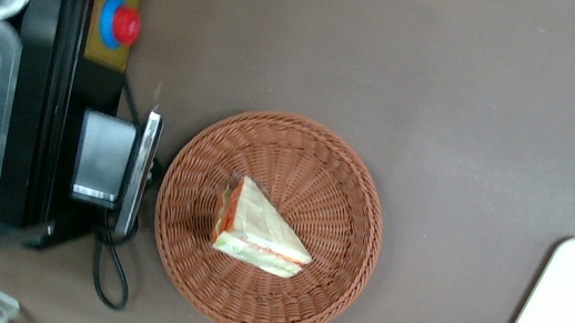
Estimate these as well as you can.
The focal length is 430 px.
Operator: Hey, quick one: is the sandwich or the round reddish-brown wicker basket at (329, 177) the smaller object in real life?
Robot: the sandwich
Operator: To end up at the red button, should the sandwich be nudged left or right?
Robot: left
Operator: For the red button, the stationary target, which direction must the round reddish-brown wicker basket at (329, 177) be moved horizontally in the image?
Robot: left
